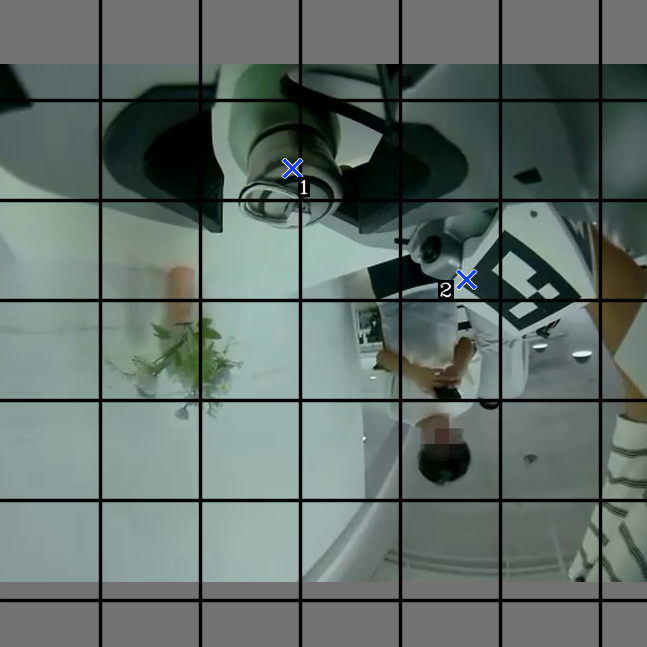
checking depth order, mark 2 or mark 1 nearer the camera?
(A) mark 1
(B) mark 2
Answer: A
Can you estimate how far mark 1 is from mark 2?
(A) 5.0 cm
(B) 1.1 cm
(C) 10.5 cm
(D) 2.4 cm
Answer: C
